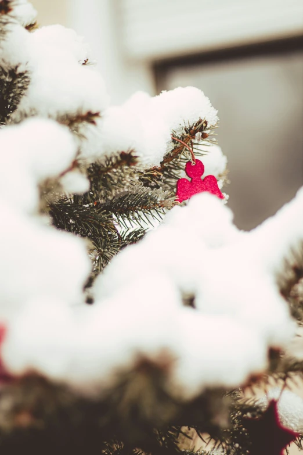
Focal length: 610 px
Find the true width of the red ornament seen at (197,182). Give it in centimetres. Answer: I'd estimate 5 cm.
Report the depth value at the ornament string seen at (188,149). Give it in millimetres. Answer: Estimated at 745 mm.
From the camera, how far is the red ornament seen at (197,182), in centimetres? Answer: 75 cm or so.
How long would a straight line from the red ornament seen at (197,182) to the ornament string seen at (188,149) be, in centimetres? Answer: Around 4 cm, point to point.
